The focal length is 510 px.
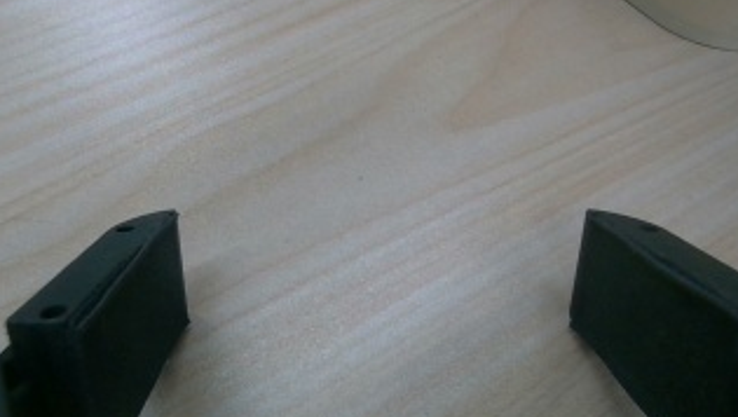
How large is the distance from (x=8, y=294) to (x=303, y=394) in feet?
0.27

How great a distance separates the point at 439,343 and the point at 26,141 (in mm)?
137

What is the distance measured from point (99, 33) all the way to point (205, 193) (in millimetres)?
77

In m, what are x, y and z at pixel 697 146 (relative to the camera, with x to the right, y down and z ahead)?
(0.108, -0.021, 0.173)

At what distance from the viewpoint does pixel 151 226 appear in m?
0.09

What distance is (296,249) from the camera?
144 mm

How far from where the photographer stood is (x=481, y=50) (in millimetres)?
184

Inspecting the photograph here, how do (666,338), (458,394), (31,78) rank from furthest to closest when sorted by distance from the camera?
(31,78) > (458,394) > (666,338)

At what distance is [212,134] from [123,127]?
28mm

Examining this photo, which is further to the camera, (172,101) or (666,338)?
(172,101)

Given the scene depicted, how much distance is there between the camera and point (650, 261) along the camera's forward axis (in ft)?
0.28

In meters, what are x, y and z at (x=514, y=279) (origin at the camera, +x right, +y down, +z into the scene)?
(0.041, 0.020, 0.145)

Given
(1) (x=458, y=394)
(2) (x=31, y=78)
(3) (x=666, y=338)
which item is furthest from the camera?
(2) (x=31, y=78)

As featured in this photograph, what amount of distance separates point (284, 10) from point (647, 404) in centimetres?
16.4

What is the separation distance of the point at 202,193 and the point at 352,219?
4.5 cm

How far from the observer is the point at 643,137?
173 mm

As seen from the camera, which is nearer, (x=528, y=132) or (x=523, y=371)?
(x=523, y=371)

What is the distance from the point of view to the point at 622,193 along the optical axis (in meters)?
0.16

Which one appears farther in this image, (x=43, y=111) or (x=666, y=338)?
(x=43, y=111)

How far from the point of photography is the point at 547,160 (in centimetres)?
16.5

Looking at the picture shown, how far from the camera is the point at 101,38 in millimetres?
172

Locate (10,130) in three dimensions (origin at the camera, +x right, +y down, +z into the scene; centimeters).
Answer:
(-11.3, -2.5, 15.3)

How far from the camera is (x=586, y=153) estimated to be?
0.17 meters
